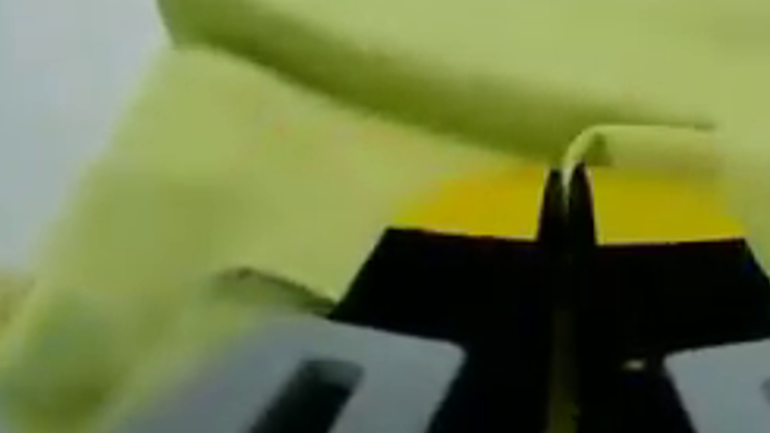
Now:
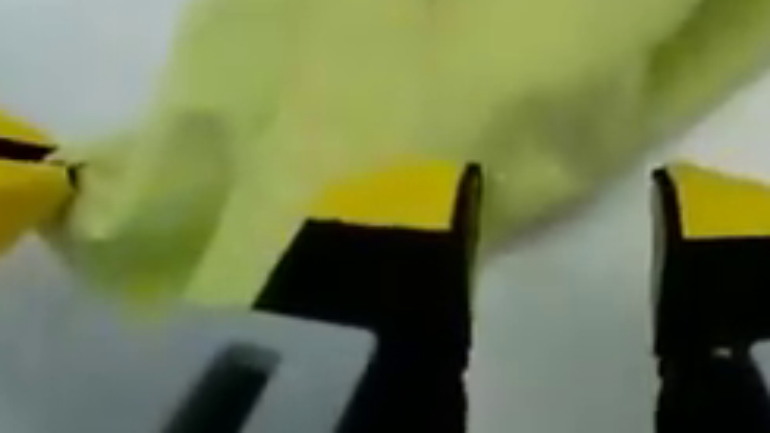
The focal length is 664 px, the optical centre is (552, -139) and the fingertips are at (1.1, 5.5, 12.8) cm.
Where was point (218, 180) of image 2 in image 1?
[102, 375]
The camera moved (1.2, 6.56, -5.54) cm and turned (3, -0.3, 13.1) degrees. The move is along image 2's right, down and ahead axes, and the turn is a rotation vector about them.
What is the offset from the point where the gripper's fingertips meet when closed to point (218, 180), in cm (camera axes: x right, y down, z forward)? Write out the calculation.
In image 1: (102, 375)
Lens distortion: too large to triangulate
Estimated depth ≈ 14.6 cm
Right of the camera ≈ -8.9 cm
Down from the camera ≈ 8.5 cm
From the fingertips = (right, down, depth) - fingertips = (-8.9, 8.5, 14.6) - (1.1, 5.5, 12.8) = (-10.0, 3.0, 1.8) cm
Would closing now pinch that exact spot? no
